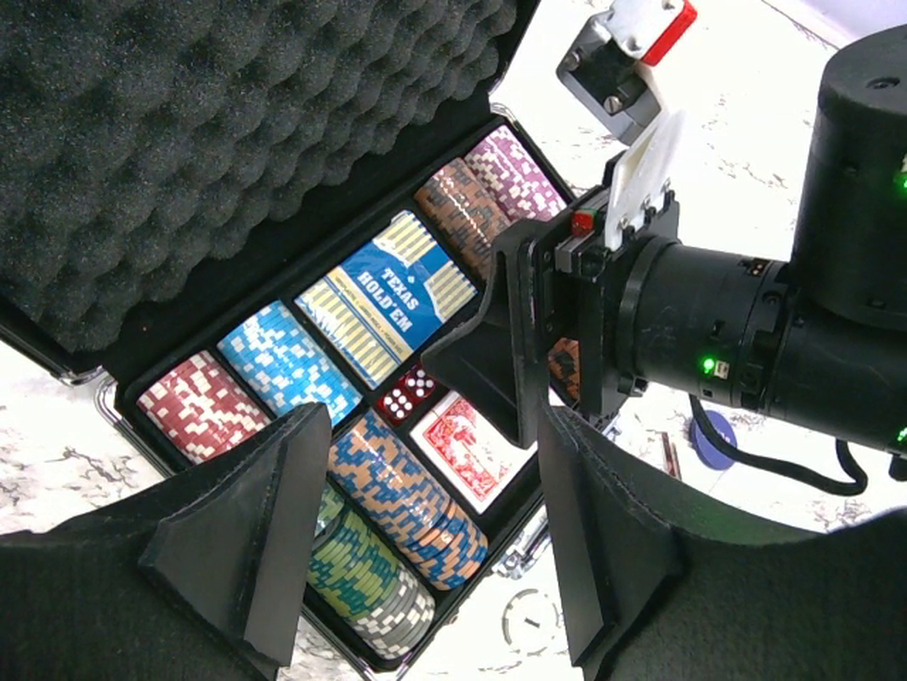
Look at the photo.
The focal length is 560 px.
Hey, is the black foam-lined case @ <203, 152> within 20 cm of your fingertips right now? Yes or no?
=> Yes
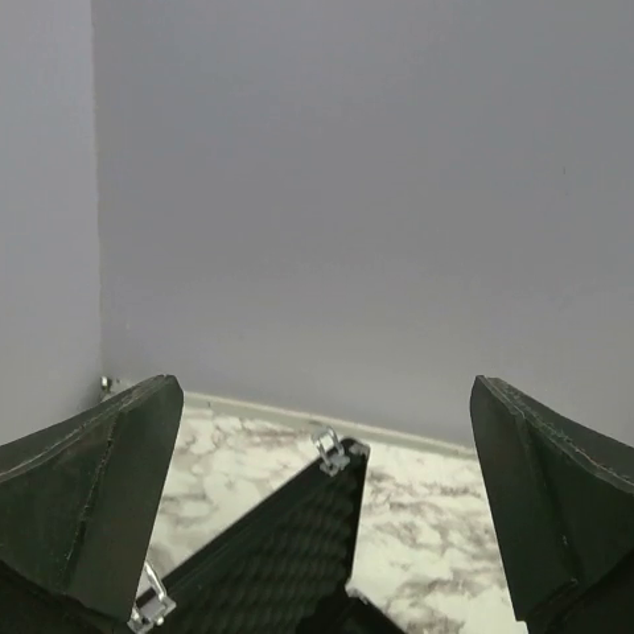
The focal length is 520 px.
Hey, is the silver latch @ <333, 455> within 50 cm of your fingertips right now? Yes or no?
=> Yes
